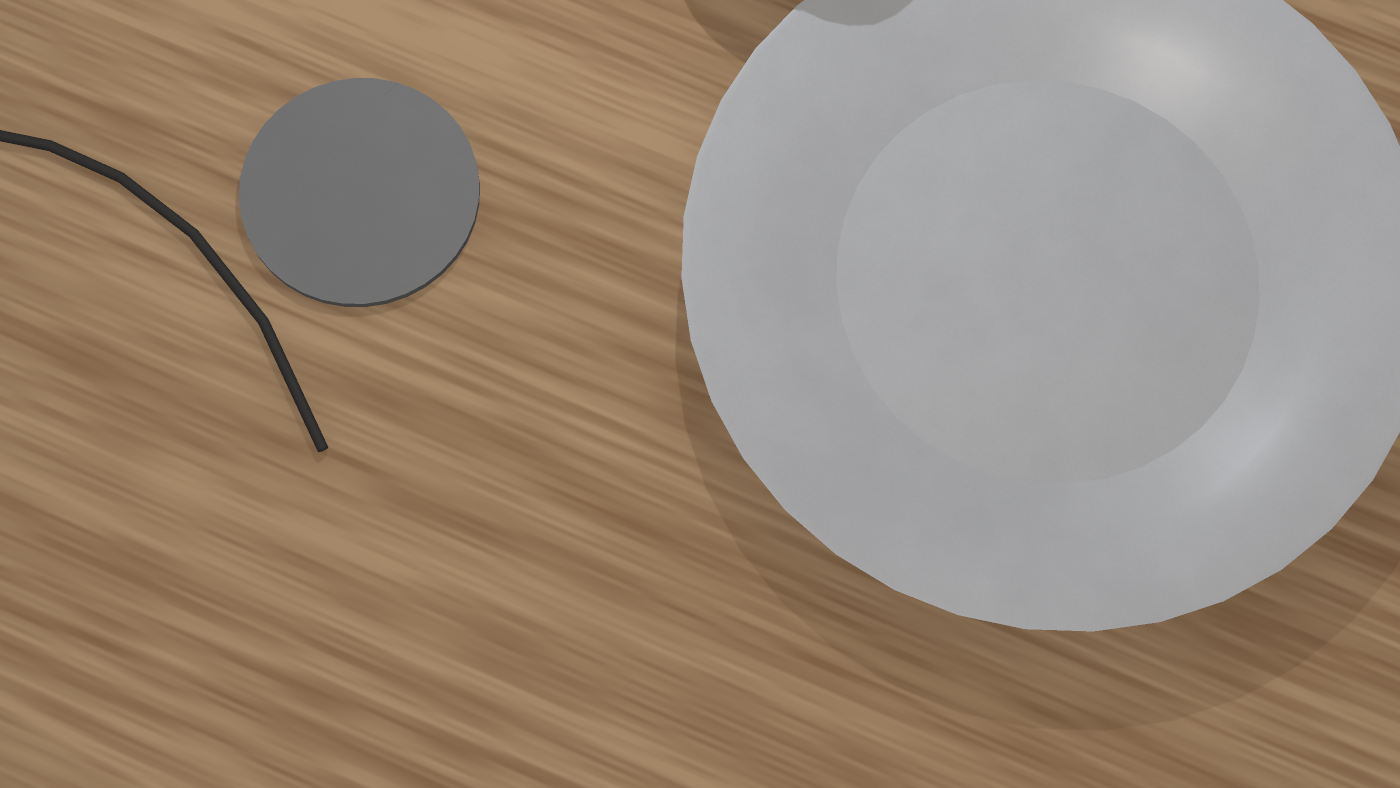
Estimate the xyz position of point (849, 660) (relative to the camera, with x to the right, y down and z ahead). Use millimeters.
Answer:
(52, 93, 839)

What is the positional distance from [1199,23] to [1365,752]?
0.271 m

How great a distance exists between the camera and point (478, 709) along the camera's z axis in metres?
0.833

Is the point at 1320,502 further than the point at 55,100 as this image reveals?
No

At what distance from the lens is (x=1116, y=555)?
2.741ft

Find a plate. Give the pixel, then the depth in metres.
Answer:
(1052, 295), 0.871 metres

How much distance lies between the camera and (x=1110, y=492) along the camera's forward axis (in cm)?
85.0

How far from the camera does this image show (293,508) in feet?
2.791

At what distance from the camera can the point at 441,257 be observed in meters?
0.872

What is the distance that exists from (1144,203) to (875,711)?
0.213 m

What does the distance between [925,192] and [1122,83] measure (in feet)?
0.281

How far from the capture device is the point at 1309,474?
0.840m

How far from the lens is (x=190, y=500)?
851mm

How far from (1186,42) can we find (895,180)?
120 millimetres

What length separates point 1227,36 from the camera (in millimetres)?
885

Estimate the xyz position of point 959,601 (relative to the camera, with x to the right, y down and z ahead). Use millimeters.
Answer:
(89, 71, 821)

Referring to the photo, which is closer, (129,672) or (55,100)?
(129,672)
